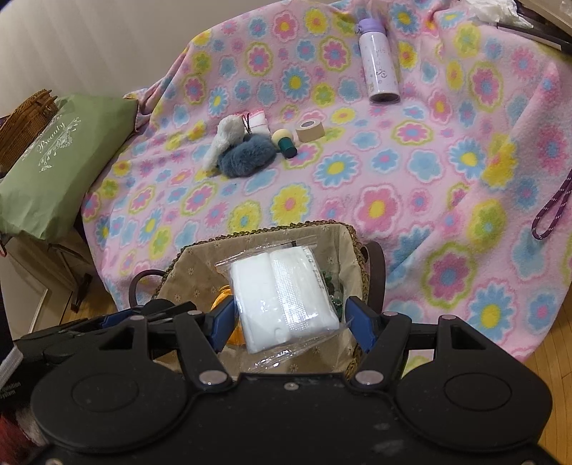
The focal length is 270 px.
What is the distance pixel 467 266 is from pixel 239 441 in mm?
289

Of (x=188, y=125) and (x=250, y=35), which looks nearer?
(x=250, y=35)

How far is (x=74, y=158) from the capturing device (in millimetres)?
439

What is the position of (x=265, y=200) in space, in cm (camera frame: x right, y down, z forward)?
(-3.8, -4.9, 35.6)

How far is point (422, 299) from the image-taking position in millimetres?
269

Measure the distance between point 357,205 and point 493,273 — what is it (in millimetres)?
182

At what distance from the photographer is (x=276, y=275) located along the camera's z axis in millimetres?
137

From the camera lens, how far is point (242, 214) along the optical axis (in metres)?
0.35

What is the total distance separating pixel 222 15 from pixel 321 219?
55.9 centimetres

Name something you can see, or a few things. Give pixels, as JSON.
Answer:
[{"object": "plain cream wall", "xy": [89, 39]}, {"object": "brown wicker basket", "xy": [25, 118]}]

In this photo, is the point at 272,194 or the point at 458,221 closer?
the point at 458,221

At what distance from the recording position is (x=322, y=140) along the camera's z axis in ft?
1.40

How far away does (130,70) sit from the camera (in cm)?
54.7

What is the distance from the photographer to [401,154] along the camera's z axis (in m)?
0.33

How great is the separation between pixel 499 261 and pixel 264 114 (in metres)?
0.47

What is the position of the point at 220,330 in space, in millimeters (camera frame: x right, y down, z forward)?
(-31, 39, 104)

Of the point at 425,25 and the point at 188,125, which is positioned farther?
the point at 188,125

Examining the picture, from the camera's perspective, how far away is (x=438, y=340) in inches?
2.78
